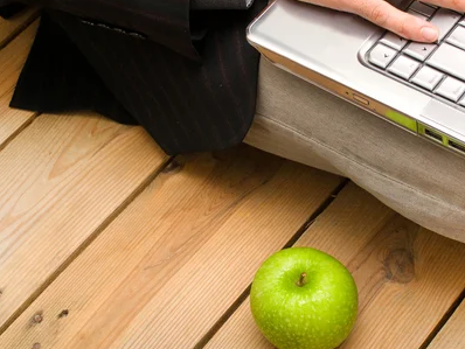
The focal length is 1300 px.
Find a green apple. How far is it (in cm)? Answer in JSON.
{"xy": [304, 301], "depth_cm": 90.4}
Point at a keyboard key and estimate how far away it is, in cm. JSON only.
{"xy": [458, 62], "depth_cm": 81.7}
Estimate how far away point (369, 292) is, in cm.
99.7
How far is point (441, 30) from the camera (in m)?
0.838
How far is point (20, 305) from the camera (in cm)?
101.3
